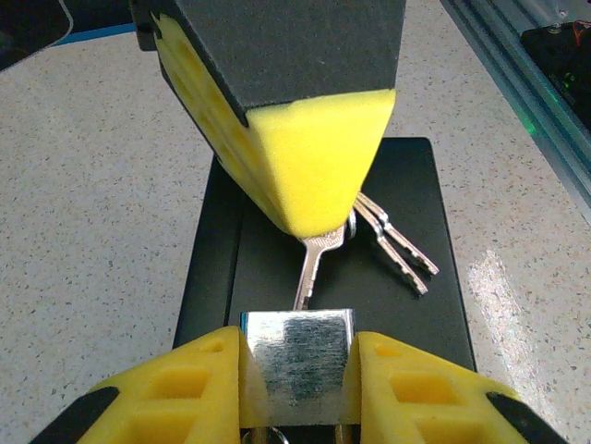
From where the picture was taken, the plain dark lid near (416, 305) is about 10.6 centimeters away.
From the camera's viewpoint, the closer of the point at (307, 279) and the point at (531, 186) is the point at (307, 279).
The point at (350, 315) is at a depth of 8.7 centimeters.
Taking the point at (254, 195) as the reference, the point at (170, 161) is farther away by 28.6 centimeters.
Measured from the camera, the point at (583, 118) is 35.9 centimeters away.
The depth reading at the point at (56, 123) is 44.4 centimeters.
